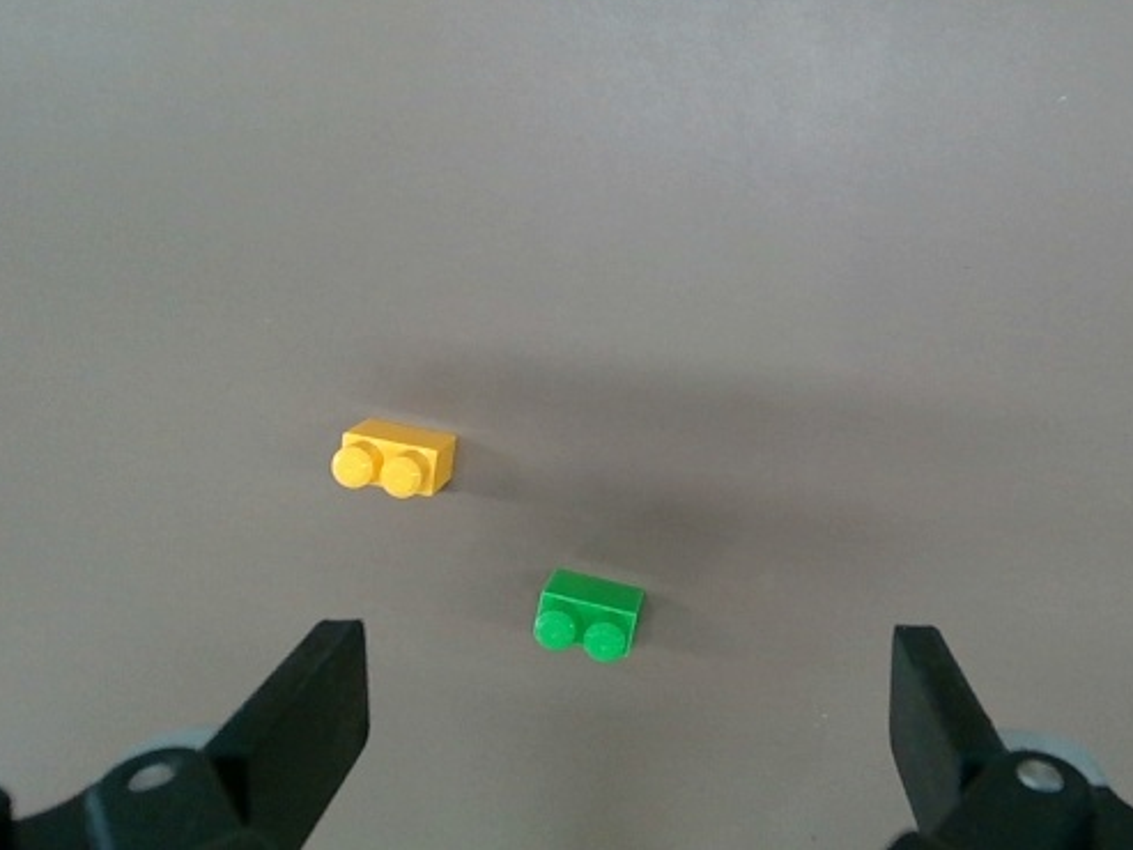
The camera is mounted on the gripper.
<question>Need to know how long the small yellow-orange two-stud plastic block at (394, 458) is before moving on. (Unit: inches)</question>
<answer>2.7 inches</answer>
